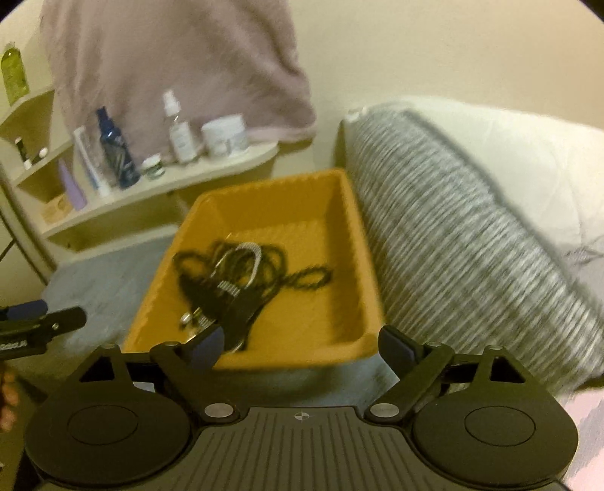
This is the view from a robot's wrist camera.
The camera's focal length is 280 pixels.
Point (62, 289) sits 37.9 cm from the camera.
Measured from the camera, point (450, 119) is 30.8 cm away.
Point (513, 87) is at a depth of 38.0 cm.
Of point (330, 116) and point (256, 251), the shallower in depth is point (256, 251).
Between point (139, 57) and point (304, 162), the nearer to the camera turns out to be point (139, 57).
